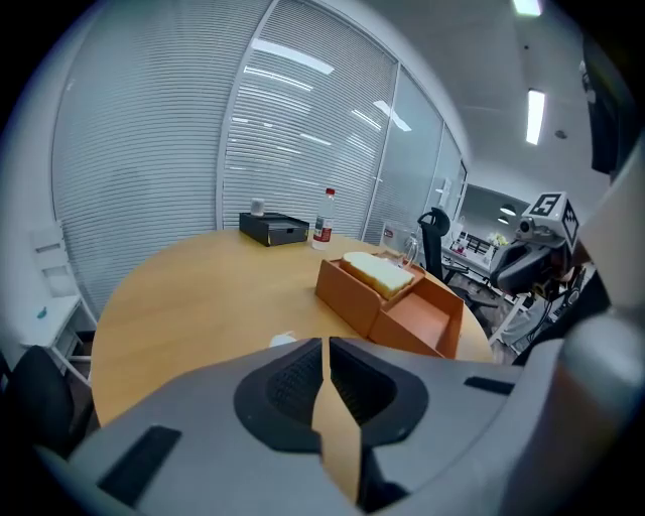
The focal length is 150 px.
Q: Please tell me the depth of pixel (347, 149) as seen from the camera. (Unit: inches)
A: Depth: 35.3 inches.
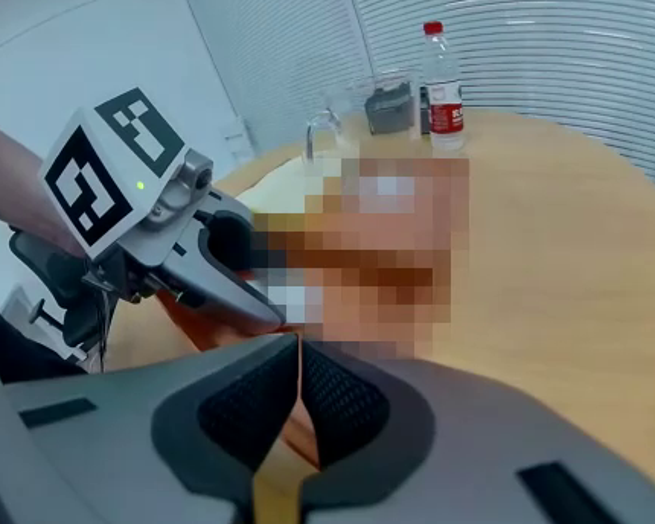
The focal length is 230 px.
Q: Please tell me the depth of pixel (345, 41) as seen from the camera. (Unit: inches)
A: Depth: 25.8 inches.
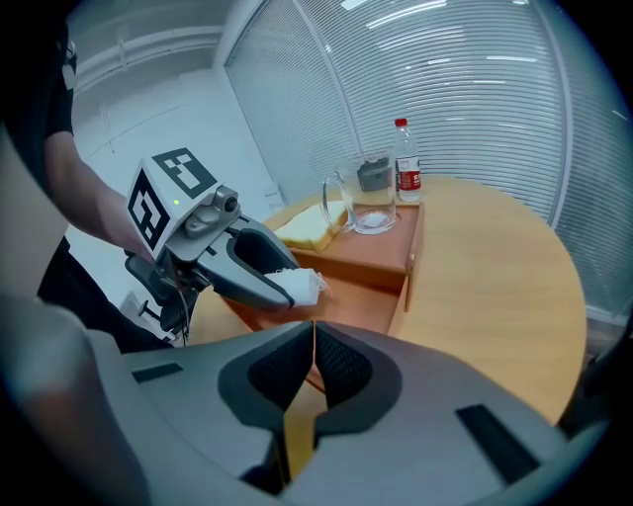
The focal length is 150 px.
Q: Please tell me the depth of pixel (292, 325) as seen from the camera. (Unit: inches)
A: Depth: 3.9 inches.
